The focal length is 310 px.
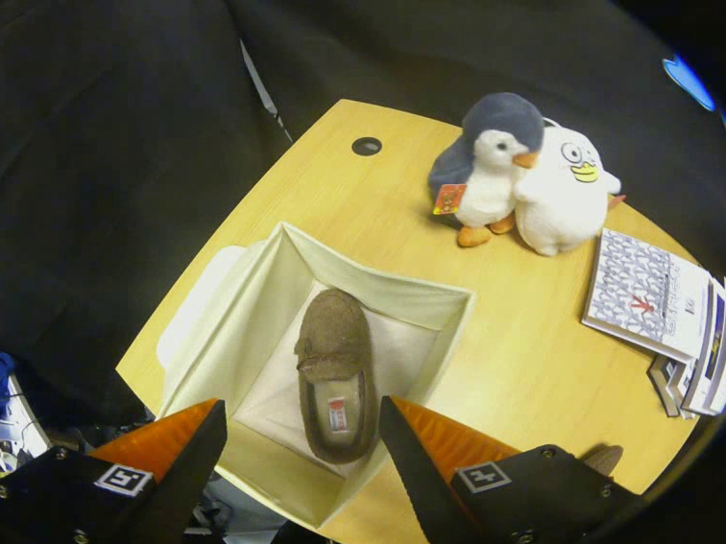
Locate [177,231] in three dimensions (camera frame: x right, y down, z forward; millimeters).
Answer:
(-521, -138, 777)

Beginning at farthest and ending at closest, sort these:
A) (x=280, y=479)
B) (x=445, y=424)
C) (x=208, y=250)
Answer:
(x=208, y=250) > (x=280, y=479) > (x=445, y=424)

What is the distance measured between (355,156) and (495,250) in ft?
1.022

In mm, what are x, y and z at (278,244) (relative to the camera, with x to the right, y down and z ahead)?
(-80, -31, 293)

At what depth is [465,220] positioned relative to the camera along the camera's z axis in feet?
1.350

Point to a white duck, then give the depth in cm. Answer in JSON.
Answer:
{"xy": [561, 197], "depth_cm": 32.8}

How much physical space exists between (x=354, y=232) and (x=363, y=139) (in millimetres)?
246

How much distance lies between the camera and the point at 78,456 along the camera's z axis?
0.050m

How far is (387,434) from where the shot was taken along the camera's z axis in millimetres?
139

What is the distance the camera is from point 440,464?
3.37 inches

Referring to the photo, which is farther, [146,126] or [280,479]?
[146,126]

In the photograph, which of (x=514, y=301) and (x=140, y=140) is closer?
(x=514, y=301)

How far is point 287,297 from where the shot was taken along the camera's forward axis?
14.10 inches

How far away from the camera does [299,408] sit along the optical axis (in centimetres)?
35.5

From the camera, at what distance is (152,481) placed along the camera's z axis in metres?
0.055

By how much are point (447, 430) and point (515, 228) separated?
1.386ft

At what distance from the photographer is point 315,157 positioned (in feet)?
1.841

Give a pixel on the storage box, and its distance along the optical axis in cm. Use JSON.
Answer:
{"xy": [412, 302], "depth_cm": 29.5}

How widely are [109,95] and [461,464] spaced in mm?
825

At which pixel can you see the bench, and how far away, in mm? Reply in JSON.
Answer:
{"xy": [527, 355], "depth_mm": 368}
